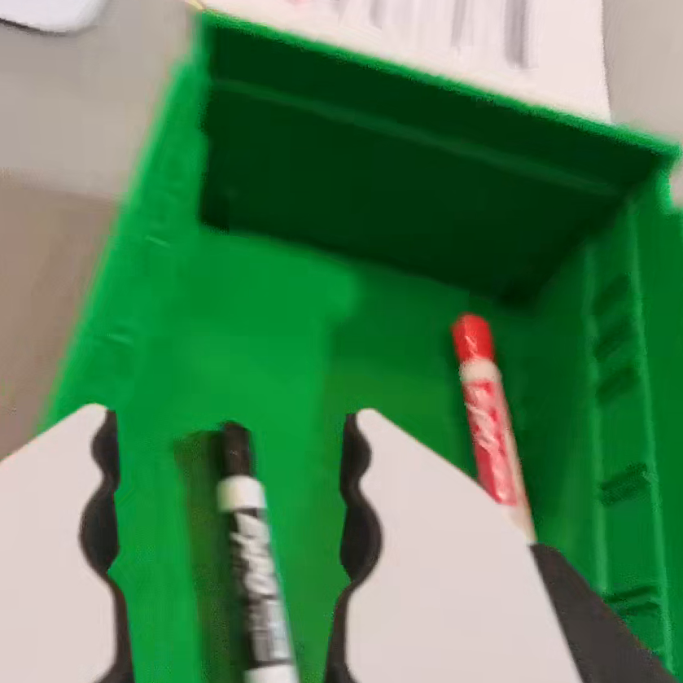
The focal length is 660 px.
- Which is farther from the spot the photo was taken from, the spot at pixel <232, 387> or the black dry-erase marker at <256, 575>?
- Looks like the spot at pixel <232, 387>.
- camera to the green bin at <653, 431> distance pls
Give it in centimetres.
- About 26.5 cm from the camera.
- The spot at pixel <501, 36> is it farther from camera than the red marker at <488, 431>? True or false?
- True
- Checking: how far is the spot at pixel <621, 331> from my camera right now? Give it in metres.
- The depth is 0.308 m.
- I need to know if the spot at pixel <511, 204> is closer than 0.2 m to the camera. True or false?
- False
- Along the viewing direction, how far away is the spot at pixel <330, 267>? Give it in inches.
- About 14.5 in from the camera.
